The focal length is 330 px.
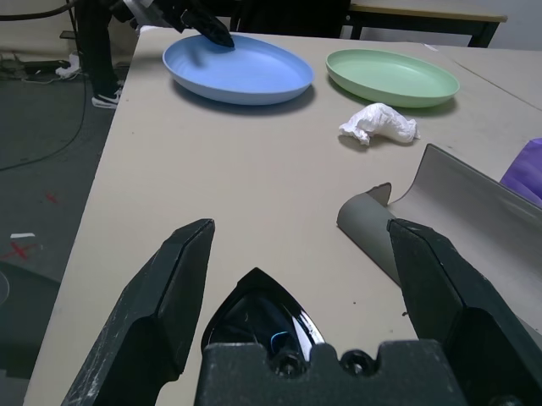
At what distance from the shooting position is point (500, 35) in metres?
1.48

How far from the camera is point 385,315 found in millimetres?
197

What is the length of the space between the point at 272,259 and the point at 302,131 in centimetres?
18.6

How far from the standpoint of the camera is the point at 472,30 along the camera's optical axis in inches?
50.46

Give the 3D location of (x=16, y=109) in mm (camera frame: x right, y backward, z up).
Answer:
(-1491, -1961, 567)

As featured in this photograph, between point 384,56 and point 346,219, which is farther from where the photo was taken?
point 384,56

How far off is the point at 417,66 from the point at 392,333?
0.49 meters

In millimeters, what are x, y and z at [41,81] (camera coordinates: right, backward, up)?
(-1566, -2292, 857)

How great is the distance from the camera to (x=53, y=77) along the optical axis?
7.732 feet

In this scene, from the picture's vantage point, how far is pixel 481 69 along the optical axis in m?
0.65

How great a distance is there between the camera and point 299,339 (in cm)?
16.7

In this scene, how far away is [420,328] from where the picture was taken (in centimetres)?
9.7

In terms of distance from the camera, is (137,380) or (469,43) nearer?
(137,380)

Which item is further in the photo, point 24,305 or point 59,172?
point 59,172

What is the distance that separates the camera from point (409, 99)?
0.41 meters

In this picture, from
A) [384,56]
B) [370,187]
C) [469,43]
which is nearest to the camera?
[370,187]

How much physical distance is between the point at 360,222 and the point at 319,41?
1.801 feet

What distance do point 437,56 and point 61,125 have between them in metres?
1.95

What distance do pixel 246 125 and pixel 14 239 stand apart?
4.259 ft

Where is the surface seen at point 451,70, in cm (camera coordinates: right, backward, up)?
(34.3, -61.5, 24.9)

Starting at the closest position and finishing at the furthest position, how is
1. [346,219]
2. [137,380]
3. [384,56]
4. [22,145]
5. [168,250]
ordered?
[137,380] < [168,250] < [346,219] < [384,56] < [22,145]

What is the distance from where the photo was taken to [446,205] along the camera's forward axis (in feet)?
0.85

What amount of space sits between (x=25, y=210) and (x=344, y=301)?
1.56 meters
